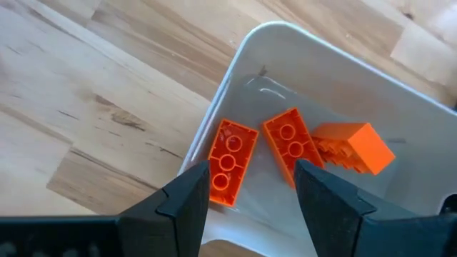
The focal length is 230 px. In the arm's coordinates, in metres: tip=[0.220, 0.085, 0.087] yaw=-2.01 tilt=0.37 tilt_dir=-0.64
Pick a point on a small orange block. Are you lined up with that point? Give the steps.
Small orange block: pixel (350, 143)
Where the gripper would land: (238, 152)
Offset right in the image ≈ 0.071 m
Offset up in the image ≈ 0.009 m
Image right, in the arm's axes = (cos(yaw), sin(yaw)) = (cos(-2.01), sin(-2.01)) = (-0.425, -0.905)
Image up, in the arm's axes = (-sin(yaw), cos(yaw)) = (0.905, -0.425)
Move = offset right * image right + offset up * image up = 0.071 * (-0.425, -0.905) + 0.009 * (0.905, -0.425) = (-0.022, -0.068) m
New position = tip + move = (0.220, 0.085) + (-0.022, -0.068) = (0.198, 0.017) m
Distance to move = sqrt((-0.022)^2 + (-0.068)^2) = 0.071 m
Lined up (within 0.02 m)? 0.071 >= 0.02, so no
